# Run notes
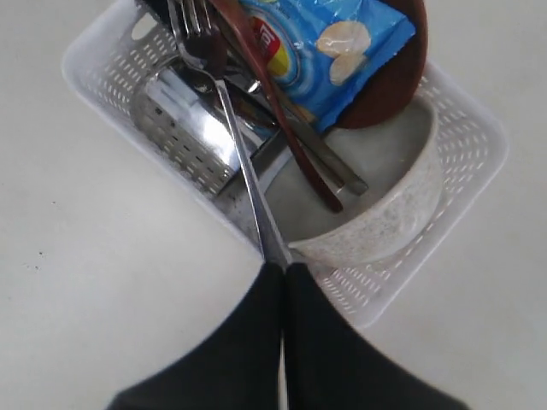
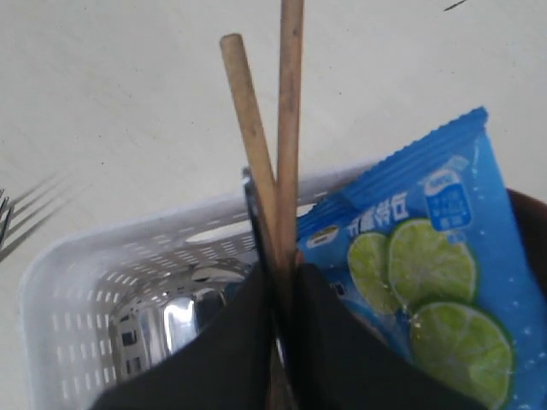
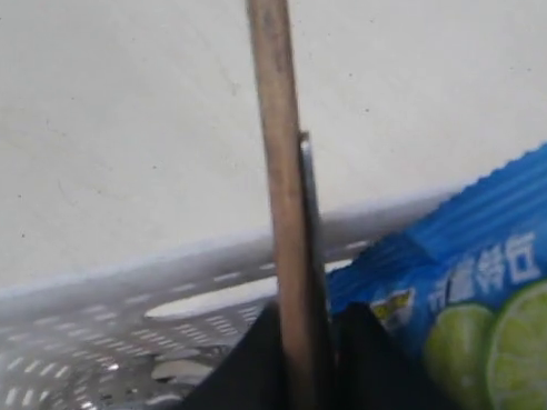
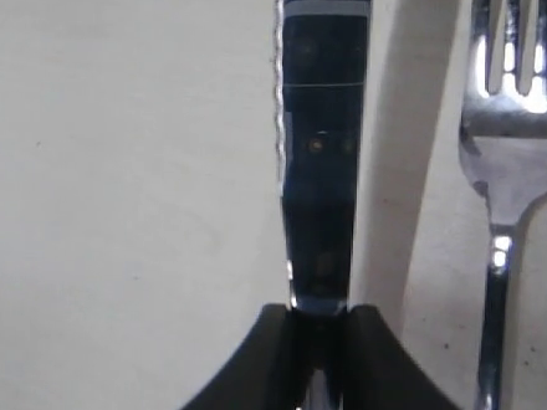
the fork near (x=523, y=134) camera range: 0.133m
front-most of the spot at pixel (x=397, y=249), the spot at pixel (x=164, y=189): the spot at pixel (x=397, y=249)
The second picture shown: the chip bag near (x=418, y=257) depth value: 0.107m
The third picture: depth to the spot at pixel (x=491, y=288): 0.085m
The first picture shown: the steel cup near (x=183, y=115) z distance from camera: 0.253m
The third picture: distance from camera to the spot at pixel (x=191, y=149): 0.212m
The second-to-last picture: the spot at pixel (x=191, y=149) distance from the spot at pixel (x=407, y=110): 0.085m
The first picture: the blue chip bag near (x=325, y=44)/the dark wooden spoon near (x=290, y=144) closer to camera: the blue chip bag
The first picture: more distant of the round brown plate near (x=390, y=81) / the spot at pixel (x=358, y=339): the round brown plate near (x=390, y=81)
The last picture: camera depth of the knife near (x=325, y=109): 0.103m
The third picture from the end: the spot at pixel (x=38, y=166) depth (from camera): 0.226m
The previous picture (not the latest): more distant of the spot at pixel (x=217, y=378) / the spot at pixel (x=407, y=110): the spot at pixel (x=407, y=110)
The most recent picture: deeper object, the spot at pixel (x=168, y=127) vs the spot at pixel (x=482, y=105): the spot at pixel (x=168, y=127)
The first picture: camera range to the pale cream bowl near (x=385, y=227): 0.214m
